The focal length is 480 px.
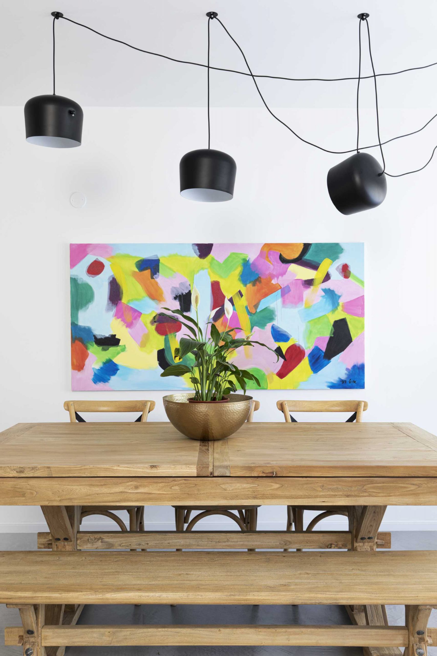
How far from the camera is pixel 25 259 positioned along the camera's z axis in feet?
11.3

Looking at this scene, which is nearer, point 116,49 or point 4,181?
point 116,49

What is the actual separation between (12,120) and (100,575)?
3.09 m

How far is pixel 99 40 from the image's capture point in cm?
260

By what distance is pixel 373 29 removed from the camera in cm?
251

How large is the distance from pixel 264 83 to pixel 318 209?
92 cm

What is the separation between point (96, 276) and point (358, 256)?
1.87m

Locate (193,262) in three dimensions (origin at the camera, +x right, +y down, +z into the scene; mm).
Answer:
(-175, -465, 3434)

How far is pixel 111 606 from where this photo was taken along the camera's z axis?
8.10 ft

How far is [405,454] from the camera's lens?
1.86 meters

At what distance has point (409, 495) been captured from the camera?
1704mm

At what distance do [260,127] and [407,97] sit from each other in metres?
1.01

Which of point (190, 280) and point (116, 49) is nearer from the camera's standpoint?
point (116, 49)

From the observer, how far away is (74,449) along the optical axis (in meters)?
1.97

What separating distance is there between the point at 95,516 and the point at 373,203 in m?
2.81

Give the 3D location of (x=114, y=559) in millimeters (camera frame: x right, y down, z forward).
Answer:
(-397, 878, 1839)

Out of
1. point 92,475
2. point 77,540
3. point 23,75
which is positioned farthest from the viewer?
point 23,75

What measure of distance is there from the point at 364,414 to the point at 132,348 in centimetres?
174

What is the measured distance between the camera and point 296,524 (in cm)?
262

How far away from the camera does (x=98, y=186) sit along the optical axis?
11.4 ft

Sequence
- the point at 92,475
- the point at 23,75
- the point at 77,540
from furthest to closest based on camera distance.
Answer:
the point at 23,75, the point at 77,540, the point at 92,475

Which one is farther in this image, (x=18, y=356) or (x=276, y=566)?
(x=18, y=356)

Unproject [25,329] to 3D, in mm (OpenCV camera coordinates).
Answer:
(-1374, 10, 3449)
